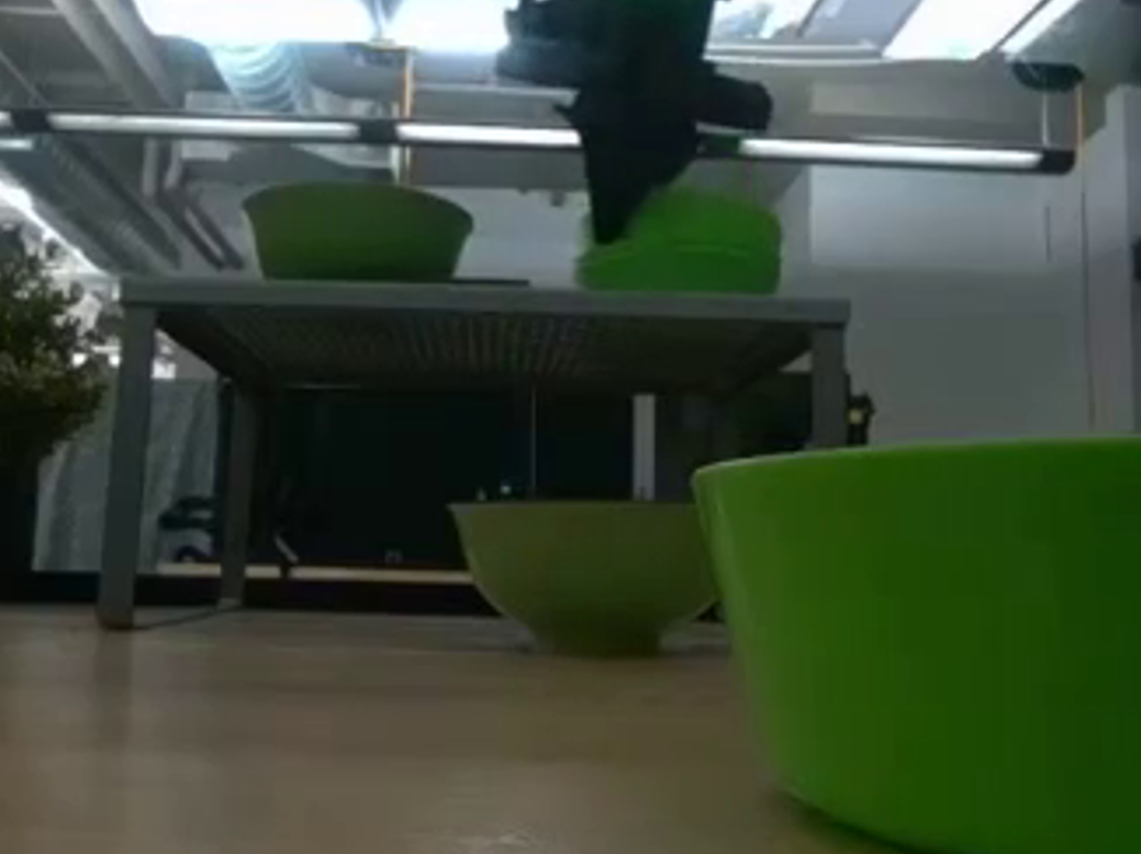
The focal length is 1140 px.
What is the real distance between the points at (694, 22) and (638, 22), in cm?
2.9
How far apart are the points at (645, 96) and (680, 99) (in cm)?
5.0
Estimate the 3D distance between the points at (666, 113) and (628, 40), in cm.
5.4
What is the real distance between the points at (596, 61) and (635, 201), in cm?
11.2
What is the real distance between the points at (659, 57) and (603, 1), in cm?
5.3
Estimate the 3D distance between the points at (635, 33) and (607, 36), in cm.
1.8
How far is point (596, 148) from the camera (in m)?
0.615
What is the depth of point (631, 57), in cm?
58.5
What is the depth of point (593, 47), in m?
0.536
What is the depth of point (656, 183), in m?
0.624
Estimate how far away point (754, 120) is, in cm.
65.0
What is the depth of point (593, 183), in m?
0.622
